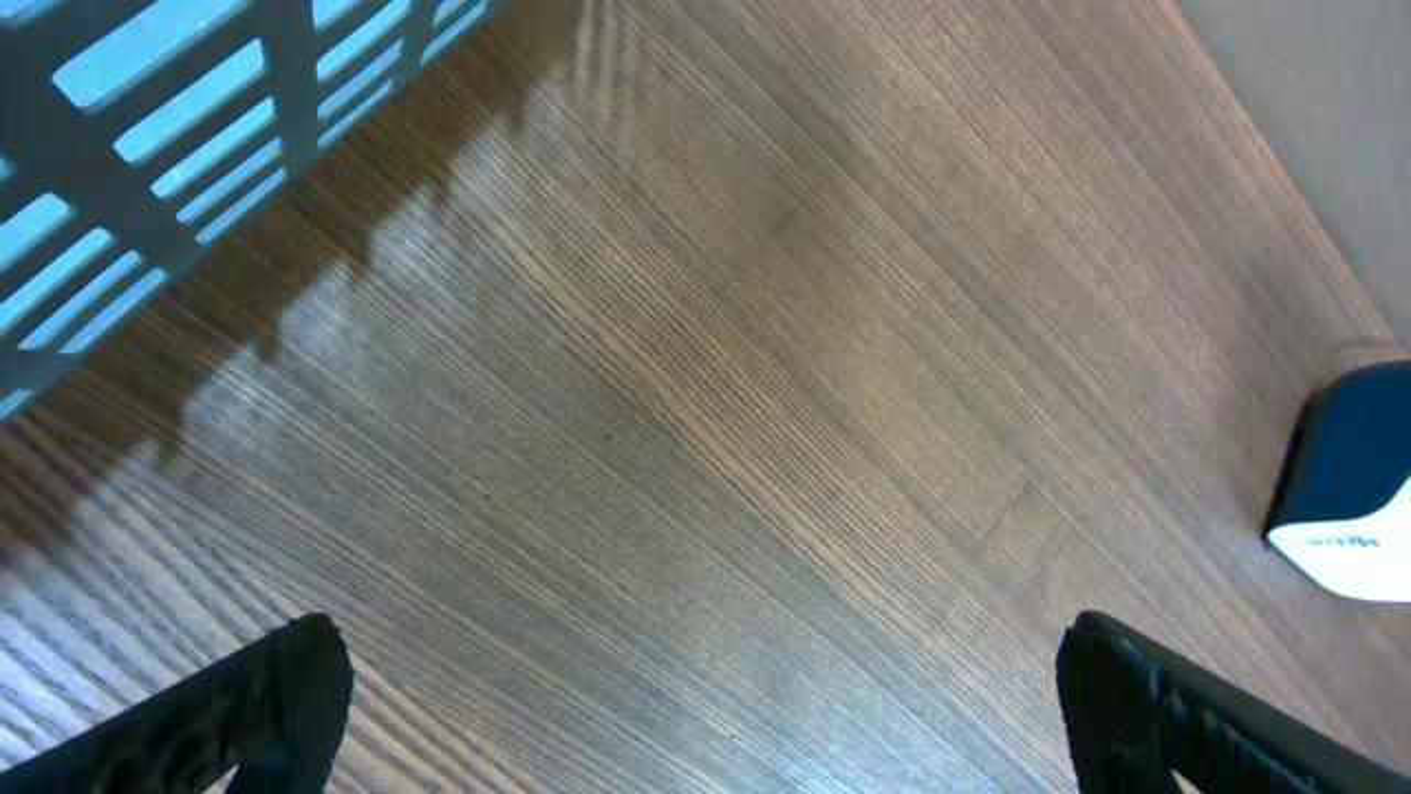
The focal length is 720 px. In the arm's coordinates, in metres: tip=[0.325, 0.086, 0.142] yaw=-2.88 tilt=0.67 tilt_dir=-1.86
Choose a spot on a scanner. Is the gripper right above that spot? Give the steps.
Scanner: at (1350, 497)
Spot straight below the gripper: (526, 539)
Offset right in the image ≈ 0.407 m
Offset up in the image ≈ 0.012 m
Image right, in the arm's axes = (cos(yaw), sin(yaw)) = (cos(-2.88), sin(-2.88)) = (-0.966, -0.259)
Image up, in the arm's axes = (-sin(yaw), cos(yaw)) = (0.259, -0.966)
Move = offset right × image right + offset up × image up = 0.407 × (-0.966, -0.259) + 0.012 × (0.259, -0.966) = (-0.390, -0.117) m
Target = tip + move = (0.325, 0.086) + (-0.390, -0.117) = (-0.065, -0.031) m
Length of the move = √((-0.390)² + (-0.117)²) = 0.407 m
Lined up (within 0.02 m)? 0.407 ≥ 0.02, so no
